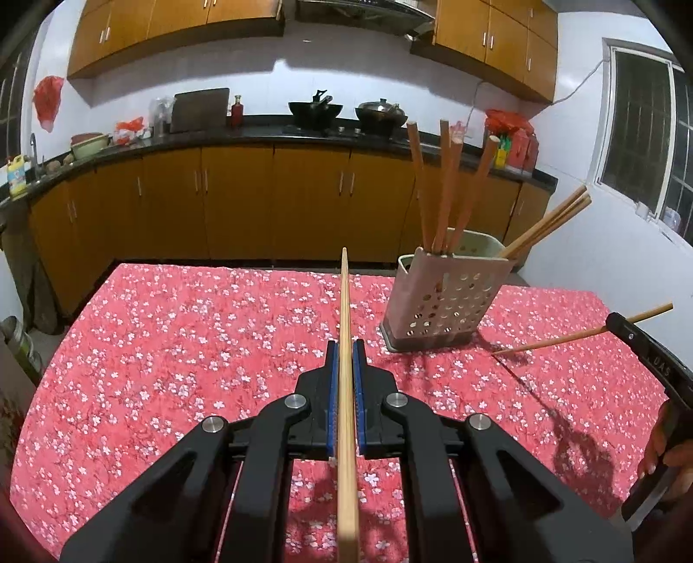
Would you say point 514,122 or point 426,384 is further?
point 514,122

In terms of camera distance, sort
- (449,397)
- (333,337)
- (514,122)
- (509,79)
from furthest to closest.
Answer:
(514,122)
(509,79)
(333,337)
(449,397)

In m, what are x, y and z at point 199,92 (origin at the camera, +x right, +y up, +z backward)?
(-0.974, 1.263, -1.249)

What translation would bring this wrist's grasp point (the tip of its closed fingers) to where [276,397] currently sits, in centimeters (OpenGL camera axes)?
(-7.0, -8.3, -11.7)

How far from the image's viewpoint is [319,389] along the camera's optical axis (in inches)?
3.35

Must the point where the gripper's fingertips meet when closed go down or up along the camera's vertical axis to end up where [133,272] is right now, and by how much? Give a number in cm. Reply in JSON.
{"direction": "up", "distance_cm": 5.1}

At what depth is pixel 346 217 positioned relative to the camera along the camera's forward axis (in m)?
1.429

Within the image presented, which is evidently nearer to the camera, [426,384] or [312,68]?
[426,384]

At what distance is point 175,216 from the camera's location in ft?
4.048

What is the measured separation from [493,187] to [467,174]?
232 mm

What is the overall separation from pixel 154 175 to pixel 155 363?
1325mm

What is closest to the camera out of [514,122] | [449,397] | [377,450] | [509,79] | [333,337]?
[377,450]

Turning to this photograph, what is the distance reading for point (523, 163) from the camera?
1.541m

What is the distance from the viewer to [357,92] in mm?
1489

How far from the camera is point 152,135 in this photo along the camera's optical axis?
1296mm

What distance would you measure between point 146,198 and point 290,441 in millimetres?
1608

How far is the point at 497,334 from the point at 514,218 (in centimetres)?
162.5

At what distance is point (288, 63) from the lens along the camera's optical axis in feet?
4.252

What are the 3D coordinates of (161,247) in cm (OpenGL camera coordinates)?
(-110.8, 20.0, -132.2)

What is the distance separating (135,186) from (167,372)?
1.423 metres

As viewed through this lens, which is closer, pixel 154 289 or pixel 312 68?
pixel 154 289

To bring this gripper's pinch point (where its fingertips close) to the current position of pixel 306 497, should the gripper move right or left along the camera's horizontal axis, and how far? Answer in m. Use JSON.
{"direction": "left", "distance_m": 0.033}

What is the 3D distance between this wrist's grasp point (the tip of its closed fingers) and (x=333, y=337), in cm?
20.3

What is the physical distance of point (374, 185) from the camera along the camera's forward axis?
52.83 inches

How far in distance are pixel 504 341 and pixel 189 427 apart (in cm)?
43.3

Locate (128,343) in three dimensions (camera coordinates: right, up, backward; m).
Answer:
(-0.278, -0.079, -0.252)

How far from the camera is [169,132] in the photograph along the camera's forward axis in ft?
4.404
